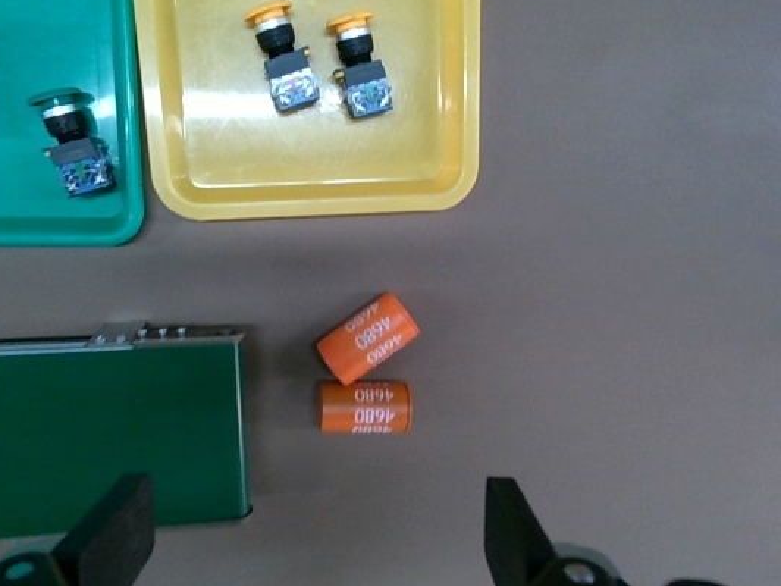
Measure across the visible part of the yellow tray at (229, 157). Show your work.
Actual size ~ 26.4 cm
Opposite edges: (141, 74), (477, 74)
Size in pixels = 477 - 141 = 336 px
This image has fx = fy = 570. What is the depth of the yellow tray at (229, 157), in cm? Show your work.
Distance = focal length * actual size / size in pixels = 570 * 26.4 / 336 = 44.8 cm
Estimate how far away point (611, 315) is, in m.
0.551
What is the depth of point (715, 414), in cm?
59.3
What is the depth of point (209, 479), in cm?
45.3
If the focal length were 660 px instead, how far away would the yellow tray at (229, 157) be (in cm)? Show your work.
Distance = focal length * actual size / size in pixels = 660 * 26.4 / 336 = 51.9 cm
